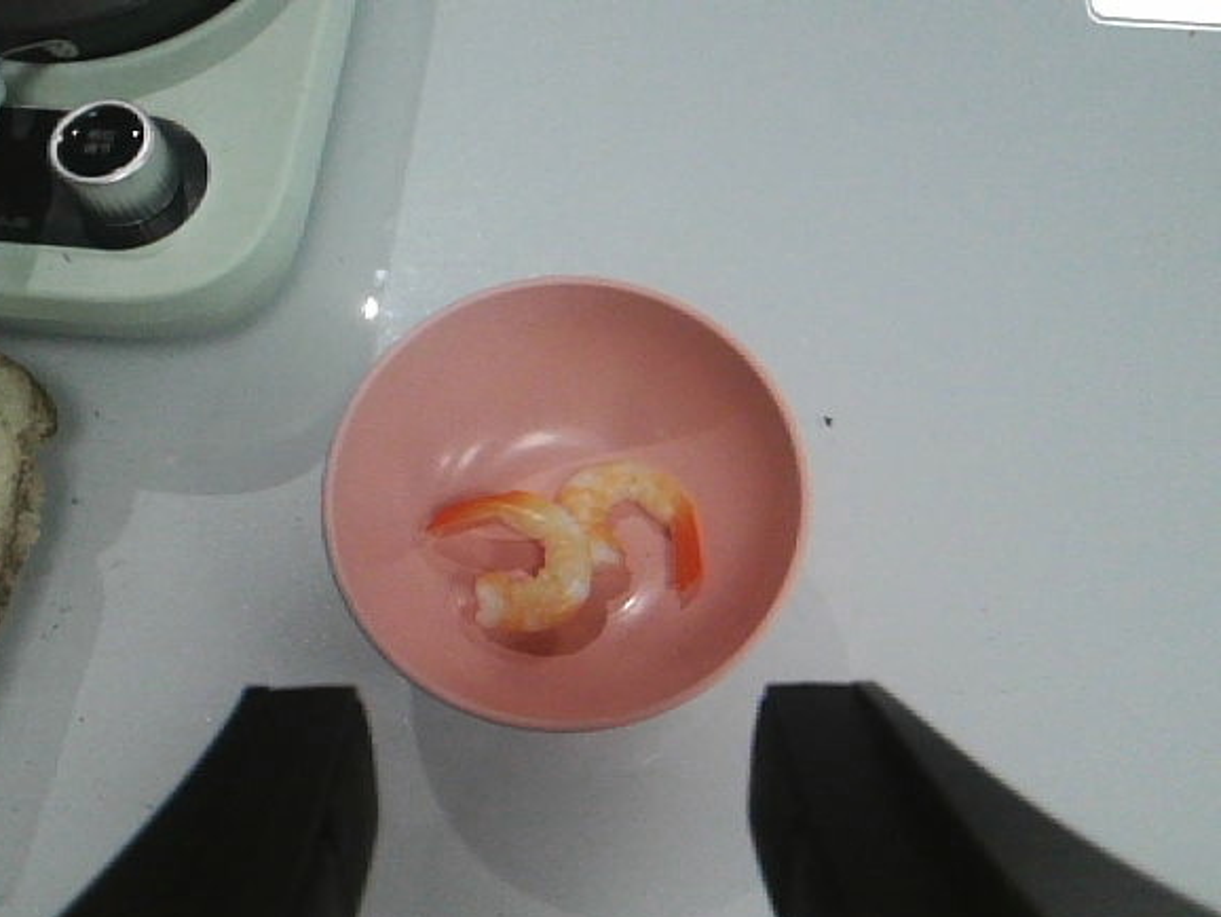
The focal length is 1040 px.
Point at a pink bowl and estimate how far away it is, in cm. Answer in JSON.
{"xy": [533, 381], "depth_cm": 34.0}
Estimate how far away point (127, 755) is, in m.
0.33
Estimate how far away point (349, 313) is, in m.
0.38
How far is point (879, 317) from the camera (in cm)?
37.3
